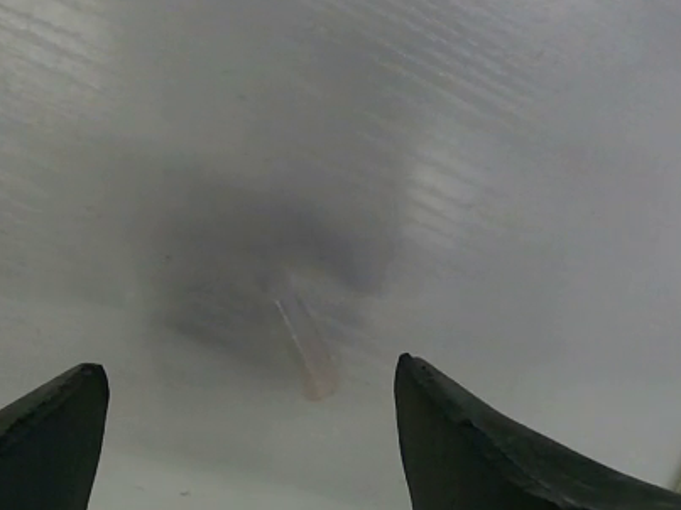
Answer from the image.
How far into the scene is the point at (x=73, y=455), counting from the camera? approximately 11.6 centimetres
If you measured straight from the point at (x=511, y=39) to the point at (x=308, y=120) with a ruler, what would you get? approximately 4.4 centimetres
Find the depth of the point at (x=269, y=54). approximately 13.7 centimetres
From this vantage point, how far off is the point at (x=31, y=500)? approximately 9.5 centimetres
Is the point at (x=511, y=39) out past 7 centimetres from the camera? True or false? true
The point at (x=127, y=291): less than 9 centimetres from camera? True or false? false
